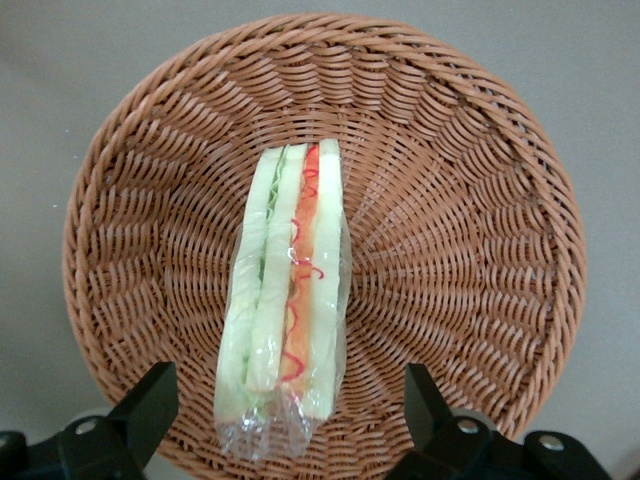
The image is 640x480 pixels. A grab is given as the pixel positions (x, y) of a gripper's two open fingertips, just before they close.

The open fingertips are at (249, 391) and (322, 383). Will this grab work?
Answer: No

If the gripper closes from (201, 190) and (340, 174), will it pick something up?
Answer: No

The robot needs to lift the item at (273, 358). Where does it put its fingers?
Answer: [[200, 333], [362, 305]]

